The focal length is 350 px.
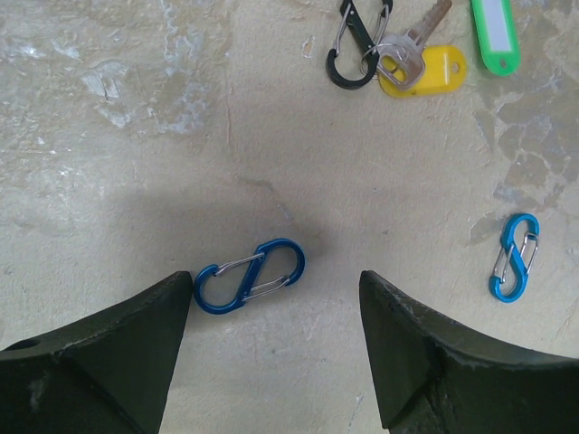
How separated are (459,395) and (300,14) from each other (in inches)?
5.97

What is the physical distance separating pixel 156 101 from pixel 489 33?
0.519ft

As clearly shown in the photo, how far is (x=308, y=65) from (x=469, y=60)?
3.42 inches

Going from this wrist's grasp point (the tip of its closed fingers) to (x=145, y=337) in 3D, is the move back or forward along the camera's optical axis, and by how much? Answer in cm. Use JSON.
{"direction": "back", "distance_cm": 4.9}

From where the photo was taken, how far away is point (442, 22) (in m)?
0.170

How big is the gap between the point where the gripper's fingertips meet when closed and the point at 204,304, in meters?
0.034

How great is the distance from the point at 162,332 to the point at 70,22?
0.386ft

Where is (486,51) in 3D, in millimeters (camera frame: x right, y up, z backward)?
(93, 81, -168)

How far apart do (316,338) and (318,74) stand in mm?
125

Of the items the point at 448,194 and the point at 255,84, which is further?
the point at 448,194

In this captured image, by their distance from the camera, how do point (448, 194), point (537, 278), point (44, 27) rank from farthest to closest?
point (537, 278) → point (448, 194) → point (44, 27)

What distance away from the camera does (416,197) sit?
0.587ft

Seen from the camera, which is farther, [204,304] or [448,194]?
[448,194]

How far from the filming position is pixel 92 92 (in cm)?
13.4

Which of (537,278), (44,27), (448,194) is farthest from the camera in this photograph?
(537,278)

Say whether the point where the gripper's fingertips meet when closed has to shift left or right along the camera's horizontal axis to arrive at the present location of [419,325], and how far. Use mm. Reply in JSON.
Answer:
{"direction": "right", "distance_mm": 39}

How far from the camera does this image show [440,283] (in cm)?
19.1

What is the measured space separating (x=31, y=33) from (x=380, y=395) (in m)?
0.176

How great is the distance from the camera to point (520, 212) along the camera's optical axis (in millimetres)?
199

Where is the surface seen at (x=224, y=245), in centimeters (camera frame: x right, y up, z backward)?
(-3.1, -1.1, -15.6)

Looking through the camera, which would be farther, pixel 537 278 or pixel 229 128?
pixel 537 278

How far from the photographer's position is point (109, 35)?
0.132 metres

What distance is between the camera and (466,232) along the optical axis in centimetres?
19.1

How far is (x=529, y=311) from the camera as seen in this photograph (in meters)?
0.212

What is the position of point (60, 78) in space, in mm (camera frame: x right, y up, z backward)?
(-88, 53, -130)

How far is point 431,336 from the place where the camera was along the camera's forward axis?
79mm

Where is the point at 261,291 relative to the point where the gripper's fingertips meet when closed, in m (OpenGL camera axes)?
(-0.007, -0.008, -0.015)
